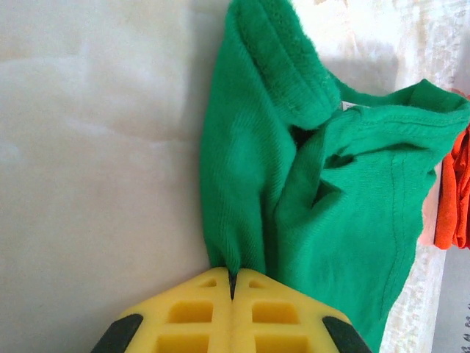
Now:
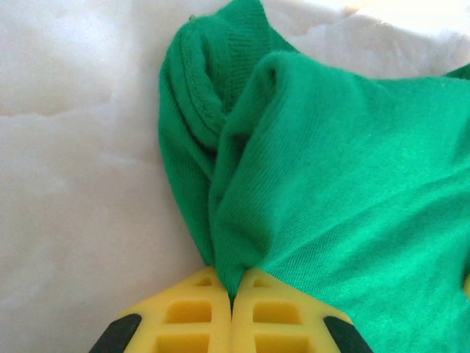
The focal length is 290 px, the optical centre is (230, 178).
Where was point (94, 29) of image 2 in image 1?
out of view
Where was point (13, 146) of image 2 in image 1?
out of view
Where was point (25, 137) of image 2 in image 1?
out of view
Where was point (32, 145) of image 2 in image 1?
out of view
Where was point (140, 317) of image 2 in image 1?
on the gripper
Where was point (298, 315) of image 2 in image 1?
on the gripper
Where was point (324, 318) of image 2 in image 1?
on the gripper
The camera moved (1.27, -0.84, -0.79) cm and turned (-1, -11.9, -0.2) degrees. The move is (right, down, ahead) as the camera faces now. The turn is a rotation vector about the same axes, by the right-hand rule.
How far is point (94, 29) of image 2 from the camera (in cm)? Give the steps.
In image 1: out of view, so can't triangulate
Depth: about 6.7 cm
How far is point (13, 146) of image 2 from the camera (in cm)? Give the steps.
In image 1: out of view, so can't triangulate
Depth: about 6.2 cm
